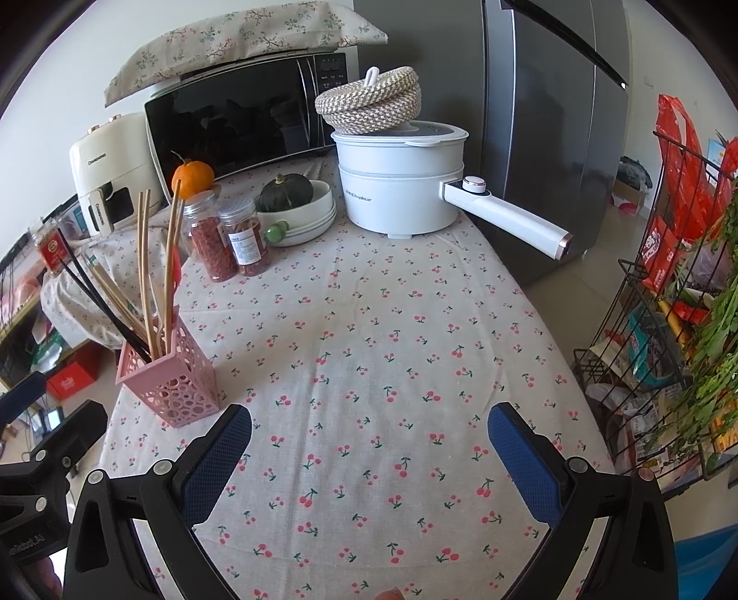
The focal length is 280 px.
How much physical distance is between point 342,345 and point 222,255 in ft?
0.843

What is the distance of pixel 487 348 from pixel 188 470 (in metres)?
0.307

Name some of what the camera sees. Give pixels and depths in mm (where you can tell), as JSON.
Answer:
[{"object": "fridge", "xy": [553, 115], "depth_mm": 398}, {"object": "wire rack", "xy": [668, 323]}, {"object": "bare cloth", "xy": [392, 346], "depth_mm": 320}, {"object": "squash", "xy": [300, 203], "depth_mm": 451}, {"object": "white electric pot", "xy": [401, 184], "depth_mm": 389}]

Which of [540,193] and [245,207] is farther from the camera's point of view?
[540,193]

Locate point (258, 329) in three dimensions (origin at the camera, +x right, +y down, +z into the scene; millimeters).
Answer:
(-145, 6, 350)

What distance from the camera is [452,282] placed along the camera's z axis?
15.36 inches

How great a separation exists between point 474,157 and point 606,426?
1.839 feet

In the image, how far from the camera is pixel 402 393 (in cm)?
27.8

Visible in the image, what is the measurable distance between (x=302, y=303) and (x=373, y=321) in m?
0.105

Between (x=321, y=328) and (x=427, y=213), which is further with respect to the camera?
(x=427, y=213)

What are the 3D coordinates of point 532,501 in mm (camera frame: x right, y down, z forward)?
(50, 54, 64)

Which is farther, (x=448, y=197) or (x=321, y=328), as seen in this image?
(x=448, y=197)

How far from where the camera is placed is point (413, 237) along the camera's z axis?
0.477 metres

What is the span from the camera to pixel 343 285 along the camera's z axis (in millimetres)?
398

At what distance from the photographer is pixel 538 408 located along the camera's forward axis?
0.243m

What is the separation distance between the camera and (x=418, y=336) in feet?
1.075

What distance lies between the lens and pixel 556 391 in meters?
0.251

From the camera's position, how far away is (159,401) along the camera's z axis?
21.9 centimetres
